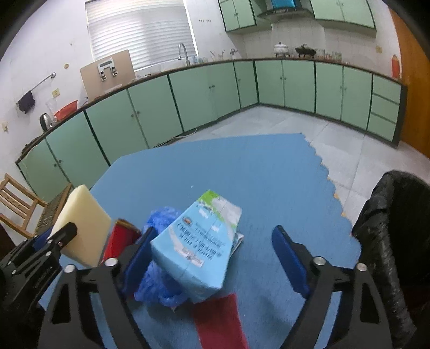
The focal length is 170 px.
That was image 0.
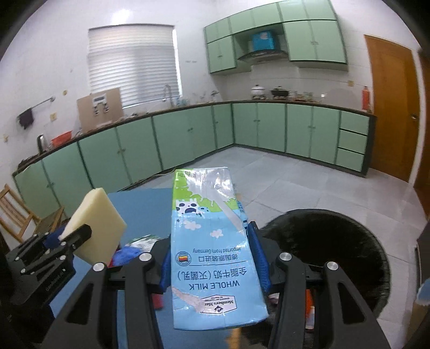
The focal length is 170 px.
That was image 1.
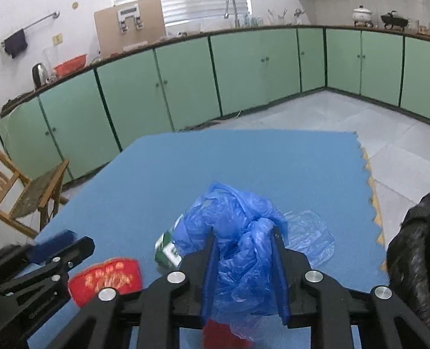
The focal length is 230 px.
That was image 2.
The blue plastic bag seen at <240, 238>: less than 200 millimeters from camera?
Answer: yes
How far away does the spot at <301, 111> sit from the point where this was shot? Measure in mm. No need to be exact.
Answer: 1860 millimeters
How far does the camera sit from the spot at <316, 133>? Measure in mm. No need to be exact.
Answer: 446 millimeters
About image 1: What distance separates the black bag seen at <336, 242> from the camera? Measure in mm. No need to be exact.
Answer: 332 millimeters
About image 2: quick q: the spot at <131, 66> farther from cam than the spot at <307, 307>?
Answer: yes
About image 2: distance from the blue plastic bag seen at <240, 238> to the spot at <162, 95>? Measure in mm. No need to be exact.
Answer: 1655 millimeters
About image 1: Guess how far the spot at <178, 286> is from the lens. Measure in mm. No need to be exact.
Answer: 70 millimeters
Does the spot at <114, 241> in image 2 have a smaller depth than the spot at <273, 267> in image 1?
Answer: no
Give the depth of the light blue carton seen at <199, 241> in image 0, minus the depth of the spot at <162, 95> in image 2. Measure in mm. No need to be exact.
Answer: -1500 millimeters
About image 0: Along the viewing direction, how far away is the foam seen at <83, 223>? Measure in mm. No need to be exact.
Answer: 154 millimeters
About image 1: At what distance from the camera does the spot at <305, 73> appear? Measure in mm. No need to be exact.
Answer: 1773 millimeters
